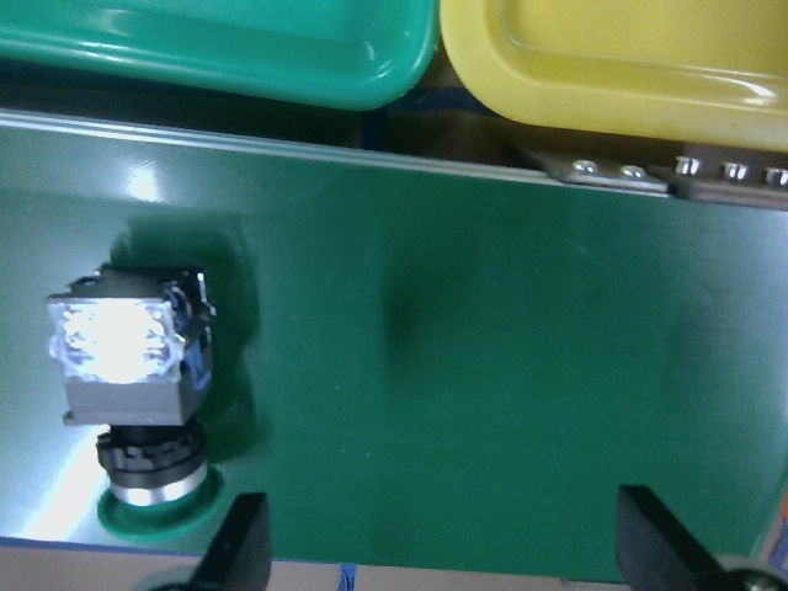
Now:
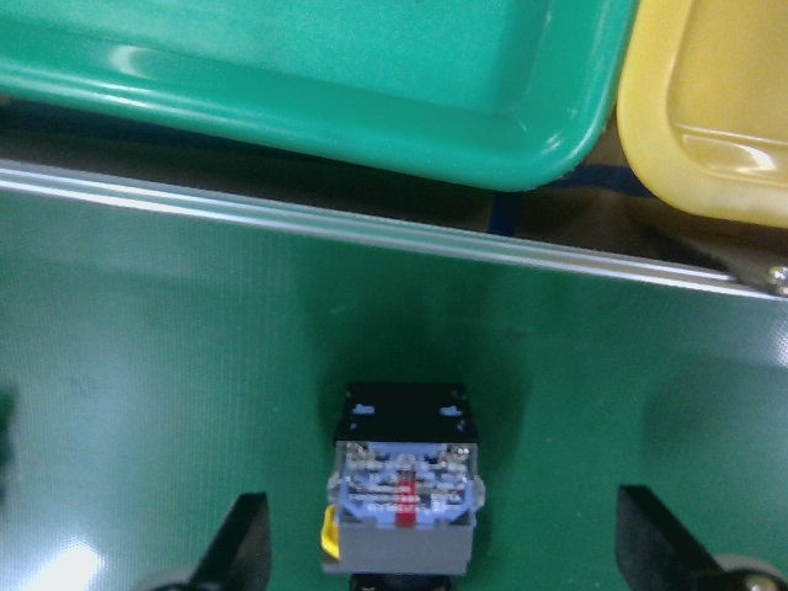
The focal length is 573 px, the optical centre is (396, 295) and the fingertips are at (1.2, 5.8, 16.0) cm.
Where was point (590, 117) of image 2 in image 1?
[421, 37]
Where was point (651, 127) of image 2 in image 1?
[475, 43]
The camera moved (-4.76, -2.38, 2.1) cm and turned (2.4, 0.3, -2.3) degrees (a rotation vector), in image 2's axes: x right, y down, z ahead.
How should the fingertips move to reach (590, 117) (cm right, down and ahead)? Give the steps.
Match in image 1: (421, 37)
Lens distortion: small
Without the rotation = (421, 37) rotated by (-2.4, -0.3, 2.3) degrees = (427, 67)
Parallax in x = 427 − 590 = -163 px
Pixels from centre = 427 − 396 = 31 px
Depth = (focal length × move right − pixels from centre × move ahead) ÷ parallax = (573 × (-4.76) − 31 × 2.1) ÷ (-163) = (-2727.48 − 65.1) ÷ (-163) = -2792.58 ÷ (-163) = 17.1 cm
Right of the camera = (x − centre x) × depth ÷ focal length = (590 − 396) × 17.1 ÷ 573 = 5.8 cm
Down from the camera = (y − centre y) × depth ÷ focal length = (117 − 295) × 17.1 ÷ 573 = -5.3 cm
From the fingertips = (right, down, depth) − fingertips = (5.8, -5.3, 17.1) − (1.2, 5.8, 16.0) = (4.6, -11.1, 1.1) cm
Would closing now pinch that exact spot? no
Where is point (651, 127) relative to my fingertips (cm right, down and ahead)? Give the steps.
Match in image 1: (475, 43)
Lens distortion: small
Without the rotation = (475, 43) rotated by (-2.4, -0.3, 2.3) degrees = (480, 75)
Parallax in x = 480 − 651 = -171 px
Pixels from centre = 480 − 396 = 84 px
Depth = (focal length × move right − pixels from centre × move ahead) ÷ parallax = (573 × (-4.76) − 84 × 2.1) ÷ (-171) = (-2727.48 − 176.4) ÷ (-171) = -2903.88 ÷ (-171) = 17.0 cm
Right of the camera = (x − centre x) × depth ÷ focal length = (651 − 396) × 17.0 ÷ 573 = 7.6 cm
Down from the camera = (y − centre y) × depth ÷ focal length = (127 − 295) × 17.0 ÷ 573 = -5.0 cm
From the fingertips = (right, down, depth) − fingertips = (7.6, -5.0, 17.0) − (1.2, 5.8, 16.0) = (6.4, -10.8, 1.0) cm
Would closing now pinch that exact spot? no
